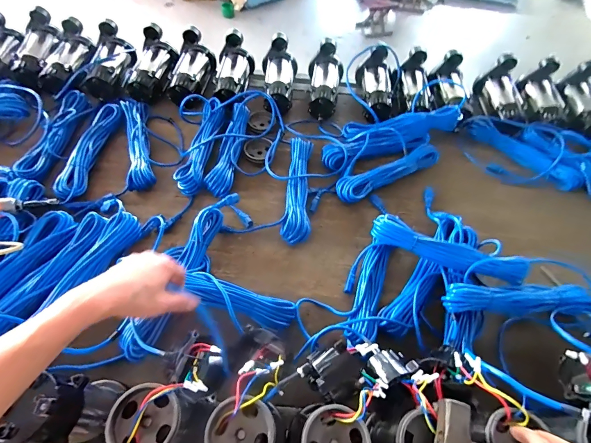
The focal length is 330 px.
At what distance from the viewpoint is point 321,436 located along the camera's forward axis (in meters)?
0.449

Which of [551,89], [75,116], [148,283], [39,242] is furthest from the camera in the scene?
[551,89]

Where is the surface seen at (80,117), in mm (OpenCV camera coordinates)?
(-646, -313, 989)

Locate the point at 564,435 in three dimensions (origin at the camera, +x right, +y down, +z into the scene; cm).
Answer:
(39.4, 31.4, 48.1)

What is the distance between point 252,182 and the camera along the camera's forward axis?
92.0 cm

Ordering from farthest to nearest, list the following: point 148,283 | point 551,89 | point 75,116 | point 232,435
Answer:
point 551,89
point 75,116
point 232,435
point 148,283

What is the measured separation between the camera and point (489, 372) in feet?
1.657

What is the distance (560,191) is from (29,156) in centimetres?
152.4

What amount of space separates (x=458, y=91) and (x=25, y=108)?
1.377 metres

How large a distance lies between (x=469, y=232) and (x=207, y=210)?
24.45 inches

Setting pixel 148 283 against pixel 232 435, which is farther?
pixel 232 435

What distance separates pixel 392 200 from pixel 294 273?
377 millimetres

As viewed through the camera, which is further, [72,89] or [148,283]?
[72,89]

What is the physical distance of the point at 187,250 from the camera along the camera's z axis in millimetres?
737

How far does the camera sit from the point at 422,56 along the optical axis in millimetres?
1132

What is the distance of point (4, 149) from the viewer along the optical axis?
971mm

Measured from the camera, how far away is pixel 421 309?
718mm

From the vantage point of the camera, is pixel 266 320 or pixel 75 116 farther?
pixel 75 116

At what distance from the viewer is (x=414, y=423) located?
0.460 meters

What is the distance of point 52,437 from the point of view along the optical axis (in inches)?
16.14

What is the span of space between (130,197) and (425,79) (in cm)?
100.0

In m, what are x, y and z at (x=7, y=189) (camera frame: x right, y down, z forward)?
(-0.704, -0.079, 0.803)

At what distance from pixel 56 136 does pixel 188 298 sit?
2.612 feet
